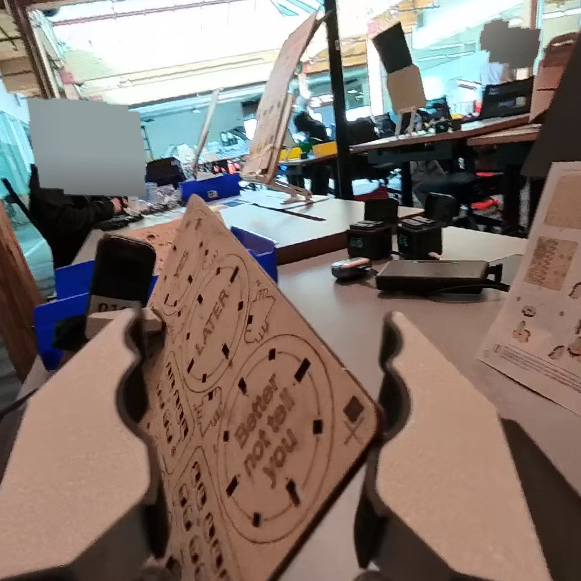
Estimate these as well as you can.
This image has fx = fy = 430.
**Question:** From the camera's point of view, how much farther is the surface at column 289, row 219 than the surface at column 426, row 492 (inches)?
**Answer:** about 42.3 inches

**Question:** Which one is farther, camera-wise: the surface at column 5, row 396 or the surface at column 147, row 500?
**Answer:** the surface at column 5, row 396

**Question:** How far off is the surface at column 268, row 234 from whoever took this picture (inches)?
**Answer:** about 39.5 inches

**Question:** Which of the surface at column 456, row 268 and the surface at column 88, row 372 is the camera farther from?
**Answer:** the surface at column 456, row 268

